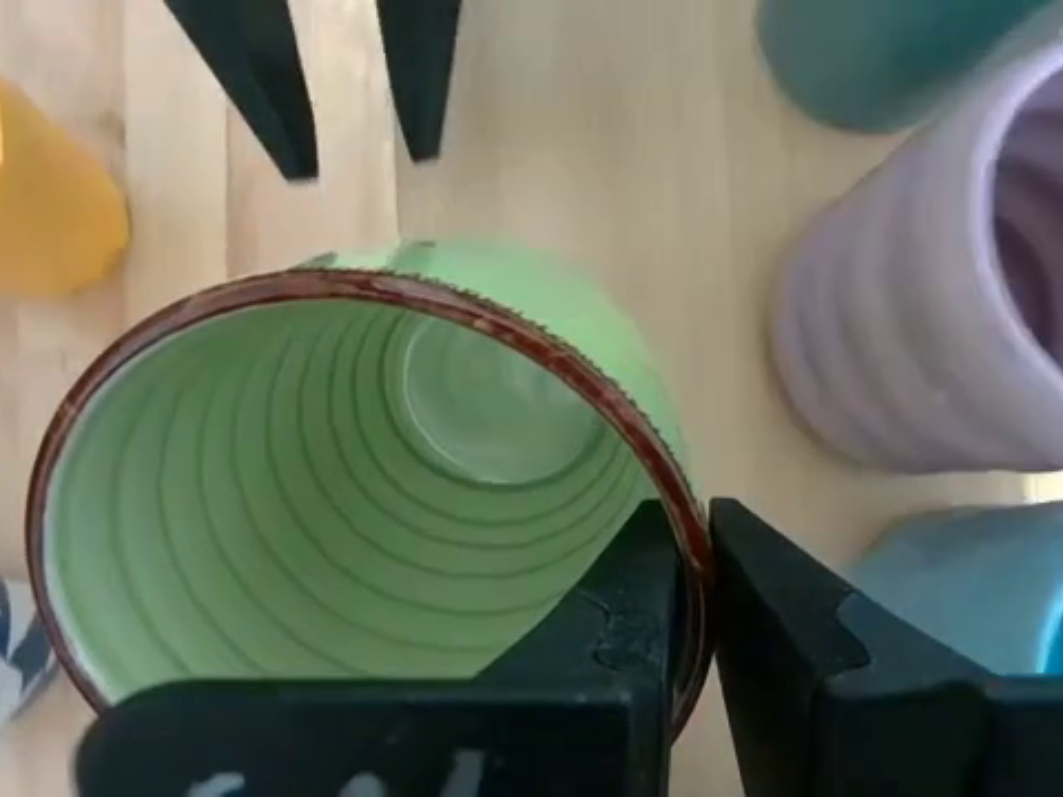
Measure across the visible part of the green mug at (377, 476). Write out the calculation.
Real span: about 8.6 cm
Edges: (35, 469), (690, 484)
Span in pixels = sqrt((690 - 35)^2 + (484 - 469)^2) = 655 px
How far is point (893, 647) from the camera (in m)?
0.06
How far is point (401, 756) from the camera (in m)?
0.04
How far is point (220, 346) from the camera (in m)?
0.11
